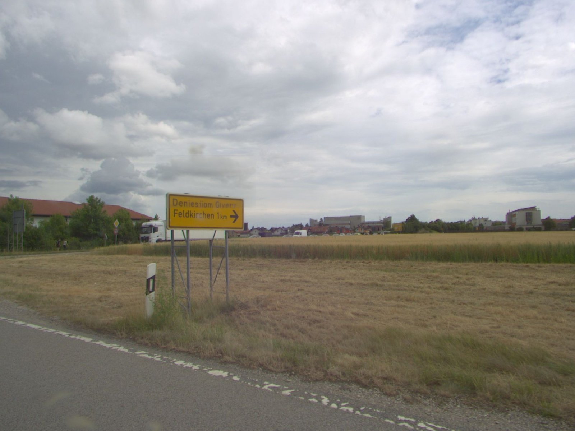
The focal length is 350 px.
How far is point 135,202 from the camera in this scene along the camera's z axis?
6.70m

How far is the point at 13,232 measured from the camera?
142 feet

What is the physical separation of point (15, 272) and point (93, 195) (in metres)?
43.6

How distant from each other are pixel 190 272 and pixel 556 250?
17.2m

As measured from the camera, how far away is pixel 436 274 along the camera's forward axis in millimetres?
11907

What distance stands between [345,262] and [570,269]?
9.29m

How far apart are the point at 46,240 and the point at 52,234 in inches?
107

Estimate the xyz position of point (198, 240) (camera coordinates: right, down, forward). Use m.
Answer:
(-7.15, 1.94, 28.11)

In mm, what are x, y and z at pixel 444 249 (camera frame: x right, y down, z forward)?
(8315, 1729, 18766)

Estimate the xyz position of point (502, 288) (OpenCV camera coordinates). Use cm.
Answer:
(603, 197, 996)

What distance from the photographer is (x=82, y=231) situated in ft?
181

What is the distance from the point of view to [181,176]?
6861mm

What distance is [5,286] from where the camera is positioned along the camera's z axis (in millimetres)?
10546

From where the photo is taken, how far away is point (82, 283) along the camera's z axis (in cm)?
1171

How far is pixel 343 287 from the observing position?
10.5 metres

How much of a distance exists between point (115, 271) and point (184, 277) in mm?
4260

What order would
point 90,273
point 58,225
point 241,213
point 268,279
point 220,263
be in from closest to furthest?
point 241,213
point 268,279
point 90,273
point 220,263
point 58,225

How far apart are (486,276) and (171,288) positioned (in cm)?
1031

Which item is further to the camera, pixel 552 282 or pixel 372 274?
pixel 372 274

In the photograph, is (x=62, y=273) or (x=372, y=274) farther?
(x=62, y=273)

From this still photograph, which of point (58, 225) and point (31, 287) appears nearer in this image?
point (31, 287)

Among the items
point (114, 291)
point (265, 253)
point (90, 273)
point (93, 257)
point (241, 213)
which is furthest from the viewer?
point (93, 257)

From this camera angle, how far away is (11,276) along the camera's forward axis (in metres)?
13.9
